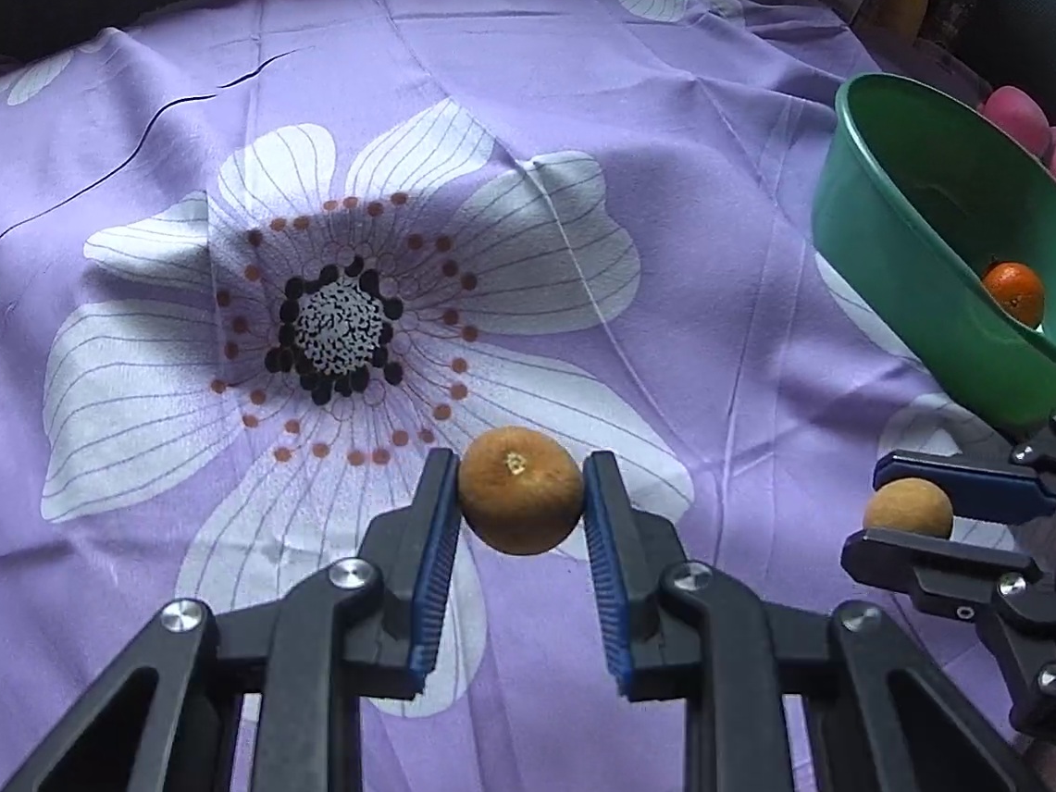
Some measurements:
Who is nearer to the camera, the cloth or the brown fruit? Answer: It's the brown fruit.
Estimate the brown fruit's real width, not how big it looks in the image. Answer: I'd say 0.025 m.
